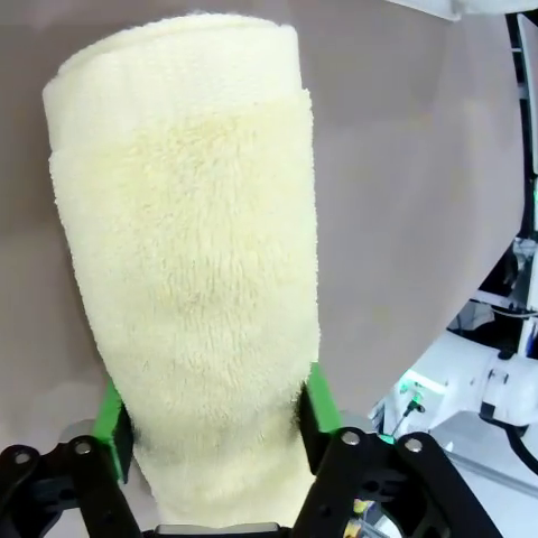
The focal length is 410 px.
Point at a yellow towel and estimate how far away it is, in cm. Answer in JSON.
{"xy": [179, 118], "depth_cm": 9.1}
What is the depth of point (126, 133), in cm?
9.3
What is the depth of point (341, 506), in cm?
7.6
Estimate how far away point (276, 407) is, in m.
0.123
